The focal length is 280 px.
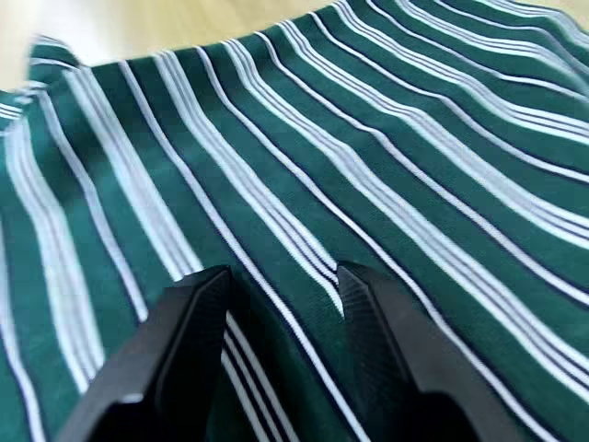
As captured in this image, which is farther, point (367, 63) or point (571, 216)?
point (367, 63)

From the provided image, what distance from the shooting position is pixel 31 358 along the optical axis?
93mm

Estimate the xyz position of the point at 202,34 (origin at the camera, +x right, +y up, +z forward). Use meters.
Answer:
(-0.055, 0.124, 0.170)

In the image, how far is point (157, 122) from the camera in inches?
5.28

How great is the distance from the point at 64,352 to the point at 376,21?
0.224 m

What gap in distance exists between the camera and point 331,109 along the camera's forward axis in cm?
14.2

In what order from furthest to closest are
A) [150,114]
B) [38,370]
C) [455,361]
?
[150,114], [38,370], [455,361]

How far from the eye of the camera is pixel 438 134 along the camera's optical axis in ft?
0.426

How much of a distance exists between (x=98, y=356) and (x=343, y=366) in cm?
8.1

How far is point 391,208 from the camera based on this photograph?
11.5 cm

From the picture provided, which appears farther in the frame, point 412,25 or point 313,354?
point 412,25

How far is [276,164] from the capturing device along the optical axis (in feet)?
0.416

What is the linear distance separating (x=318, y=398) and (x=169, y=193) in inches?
3.82

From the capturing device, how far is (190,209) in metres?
0.116

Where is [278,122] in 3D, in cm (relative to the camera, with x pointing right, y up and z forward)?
(-0.7, 5.7, 13.9)

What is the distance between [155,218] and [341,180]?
3.10 inches

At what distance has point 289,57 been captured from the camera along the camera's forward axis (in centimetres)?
15.9

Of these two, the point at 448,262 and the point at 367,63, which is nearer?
the point at 448,262

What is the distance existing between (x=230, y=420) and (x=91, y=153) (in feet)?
0.404

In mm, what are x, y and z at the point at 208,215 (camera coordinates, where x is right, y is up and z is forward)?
(-35, 9, 115)

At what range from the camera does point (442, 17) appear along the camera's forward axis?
6.47 inches

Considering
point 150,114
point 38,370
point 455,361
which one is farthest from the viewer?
point 150,114
